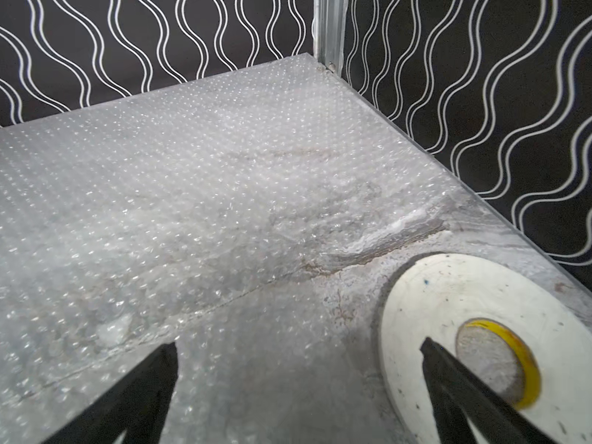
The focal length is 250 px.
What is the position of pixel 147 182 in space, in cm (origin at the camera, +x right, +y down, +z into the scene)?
(-14.4, -3.6, 24.6)

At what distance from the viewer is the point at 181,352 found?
0.156 meters

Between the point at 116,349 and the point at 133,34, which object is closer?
the point at 116,349

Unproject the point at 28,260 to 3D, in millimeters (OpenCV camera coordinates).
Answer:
(-208, 28, 200)

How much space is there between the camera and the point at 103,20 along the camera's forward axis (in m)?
0.322

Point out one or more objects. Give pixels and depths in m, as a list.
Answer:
- white tape roll [437,300]: 0.157 m

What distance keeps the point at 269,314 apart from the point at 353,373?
0.200 feet

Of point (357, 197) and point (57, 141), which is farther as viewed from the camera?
point (57, 141)

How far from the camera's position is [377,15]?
287mm

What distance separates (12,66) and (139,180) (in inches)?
9.85

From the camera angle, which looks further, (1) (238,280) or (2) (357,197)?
(2) (357,197)

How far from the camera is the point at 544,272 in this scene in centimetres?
18.0

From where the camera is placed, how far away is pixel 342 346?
151 millimetres

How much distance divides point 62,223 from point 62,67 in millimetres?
245

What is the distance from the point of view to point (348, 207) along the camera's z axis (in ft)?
0.705

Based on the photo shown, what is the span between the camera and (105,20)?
1.058ft

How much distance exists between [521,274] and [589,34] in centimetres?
14.5

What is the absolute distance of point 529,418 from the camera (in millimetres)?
119
